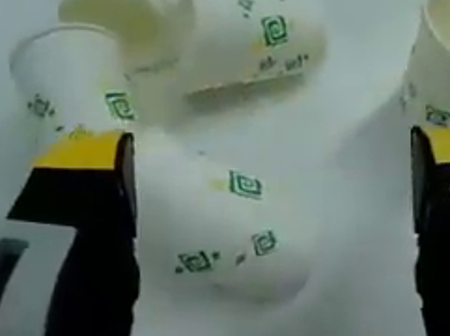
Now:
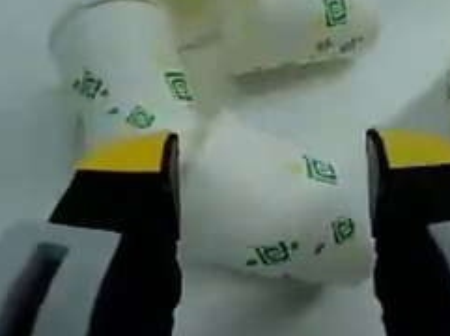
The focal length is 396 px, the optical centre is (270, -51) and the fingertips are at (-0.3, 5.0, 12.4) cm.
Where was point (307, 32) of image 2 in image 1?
[247, 52]
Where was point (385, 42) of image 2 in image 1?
[334, 57]
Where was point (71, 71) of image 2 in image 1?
[27, 95]
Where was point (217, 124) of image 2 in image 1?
[145, 142]
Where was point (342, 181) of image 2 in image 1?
[267, 196]
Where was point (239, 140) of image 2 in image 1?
[164, 157]
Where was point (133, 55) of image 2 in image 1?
[77, 79]
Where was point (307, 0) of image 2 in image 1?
[244, 22]
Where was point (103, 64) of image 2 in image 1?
[52, 87]
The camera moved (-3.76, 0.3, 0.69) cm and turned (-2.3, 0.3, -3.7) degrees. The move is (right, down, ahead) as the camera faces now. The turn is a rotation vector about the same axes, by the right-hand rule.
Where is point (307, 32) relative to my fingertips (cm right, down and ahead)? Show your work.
Match in image 1: (247, 52)
Lens distortion: small
Without the rotation = (247, 52) rotated by (2.3, -0.3, 3.7) degrees = (239, 33)
Shift in x = 239 − 307 = -68 px
Pixels from centre = 239 − 270 = -31 px
Depth = (focal length × move right − pixels from centre × move ahead) ÷ shift = (396 × (-3.76) − (-31) × 0.69) ÷ (-68) = (-1488.96 − (-21.39)) ÷ (-68) = -1467.57 ÷ (-68) = 21.6 cm
Right of the camera = (x − centre x) × depth ÷ focal length = (307 − 270) × 21.6 ÷ 396 = 2.0 cm
Down from the camera = (y − centre y) × depth ÷ focal length = (32 − (-51)) × 21.6 ÷ 396 = 4.5 cm
Offset = (right, down, depth) − fingertips = (2.0, 4.5, 21.6) − (-0.3, 5.0, 12.4) = (2.3, -0.5, 9.2) cm
Would the fingertips close on that exact spot? no
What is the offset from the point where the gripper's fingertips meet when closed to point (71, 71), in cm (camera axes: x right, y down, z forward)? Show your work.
Match in image 1: (27, 95)
Lens distortion: too large to triangulate
Estimated depth ≈ 15.8 cm
Right of the camera ≈ -9.0 cm
Down from the camera ≈ 5.6 cm
Offset = (right, down, depth) − fingertips = (-9.0, 5.6, 15.8) − (-0.3, 5.0, 12.4) = (-8.7, 0.6, 3.4) cm
Would the fingertips close on that exact spot? no
